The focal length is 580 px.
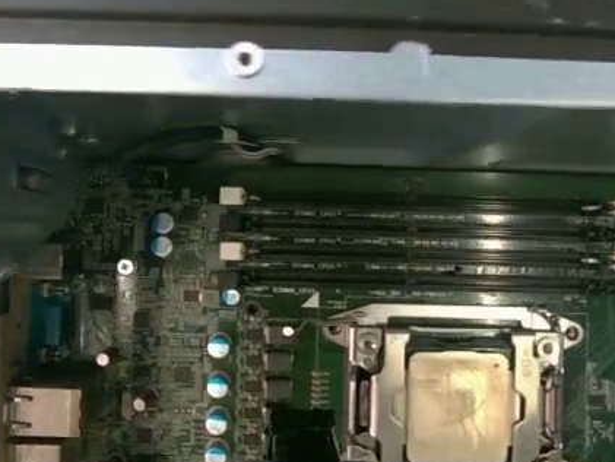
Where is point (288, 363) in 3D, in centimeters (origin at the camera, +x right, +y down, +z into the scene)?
(-0.8, 5.0, 22.3)

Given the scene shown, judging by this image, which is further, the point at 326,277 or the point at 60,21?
the point at 326,277

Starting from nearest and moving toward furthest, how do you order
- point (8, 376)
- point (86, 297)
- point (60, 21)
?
point (60, 21)
point (8, 376)
point (86, 297)

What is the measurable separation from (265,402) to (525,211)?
126 millimetres

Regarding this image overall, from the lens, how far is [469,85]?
8.2 centimetres

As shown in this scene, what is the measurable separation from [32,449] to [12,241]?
0.09 m

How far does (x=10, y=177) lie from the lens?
5.14 inches

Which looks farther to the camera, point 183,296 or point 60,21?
point 183,296

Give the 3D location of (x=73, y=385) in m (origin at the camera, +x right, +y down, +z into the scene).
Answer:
(-0.081, 0.053, 0.196)

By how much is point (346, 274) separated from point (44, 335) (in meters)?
0.12

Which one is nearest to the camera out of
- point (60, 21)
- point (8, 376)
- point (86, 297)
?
point (60, 21)

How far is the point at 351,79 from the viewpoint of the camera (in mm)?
80

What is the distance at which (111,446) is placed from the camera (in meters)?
0.22

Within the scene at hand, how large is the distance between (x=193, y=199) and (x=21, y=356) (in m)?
0.09

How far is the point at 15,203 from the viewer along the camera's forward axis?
0.14 meters

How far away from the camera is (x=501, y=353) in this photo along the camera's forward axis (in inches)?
9.04

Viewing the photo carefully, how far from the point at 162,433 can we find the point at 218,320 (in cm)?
4.8

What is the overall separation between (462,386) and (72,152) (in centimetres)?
16.3

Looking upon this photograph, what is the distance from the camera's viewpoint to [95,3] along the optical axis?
76 millimetres

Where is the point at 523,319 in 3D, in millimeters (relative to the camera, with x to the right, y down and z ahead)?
(84, 34, 234)

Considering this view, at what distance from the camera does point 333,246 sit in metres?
0.23

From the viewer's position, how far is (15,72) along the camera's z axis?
7.6 cm

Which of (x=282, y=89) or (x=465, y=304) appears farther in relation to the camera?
(x=465, y=304)
